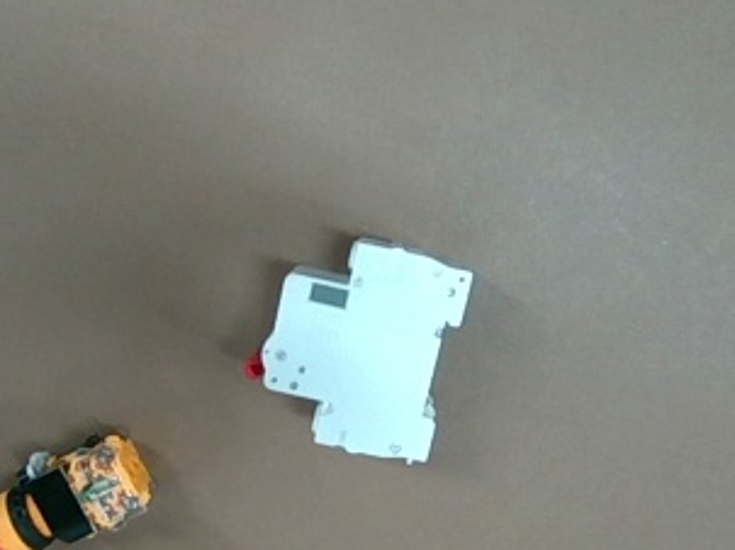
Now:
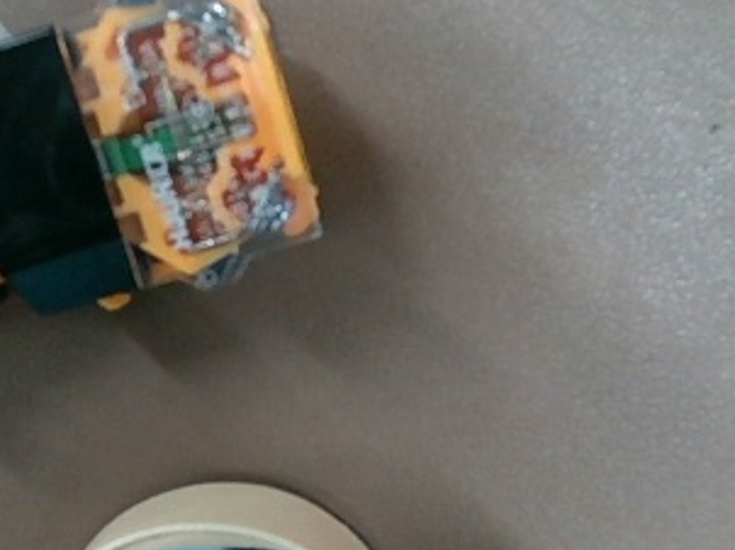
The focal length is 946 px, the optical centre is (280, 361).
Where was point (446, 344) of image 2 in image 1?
[208, 526]
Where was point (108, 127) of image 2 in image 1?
[78, 490]
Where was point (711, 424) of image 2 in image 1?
[302, 541]
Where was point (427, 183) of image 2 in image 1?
[190, 475]
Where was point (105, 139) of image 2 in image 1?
[78, 493]
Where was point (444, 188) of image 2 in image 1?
[195, 476]
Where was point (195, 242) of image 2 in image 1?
[111, 517]
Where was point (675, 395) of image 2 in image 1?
[287, 533]
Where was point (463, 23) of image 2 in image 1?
[190, 424]
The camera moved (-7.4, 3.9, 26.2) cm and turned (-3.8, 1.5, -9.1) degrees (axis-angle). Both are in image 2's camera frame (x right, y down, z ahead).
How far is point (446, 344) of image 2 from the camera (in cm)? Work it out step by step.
In image 1: (208, 526)
Lens distortion: small
Corrected for the turn = (208, 526) rotated by (3.8, -1.5, 9.1) degrees = (164, 447)
Parallax in x = 164 − 446 = -282 px
Pixels from centre = 164 − 280 = -116 px
Depth = (focal length × move right − pixels from centre × move ahead) / parallax = (946 × (-7.4) − (-116) × 26.2) / (-282) = (-7000.4 − (-3039.2)) / (-282) = -3961.2 / (-282) = 14.0 cm
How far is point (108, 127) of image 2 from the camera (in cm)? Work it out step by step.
In image 1: (78, 490)
Lens distortion: small
Corrected for the turn = (78, 490) rotated by (3.8, -1.5, 9.1) degrees = (40, 392)
Parallax in y = 392 − 127 = 265 px
Pixels from centre = 392 − 361 = 31 px
Depth = (focal length × move down − pixels from centre × move ahead) / parallax = (946 × 3.9 − 31 × 26.2) / 265 = (3689.4 − 812.2) / 265 = 2877.2 / 265 = 10.9 cm
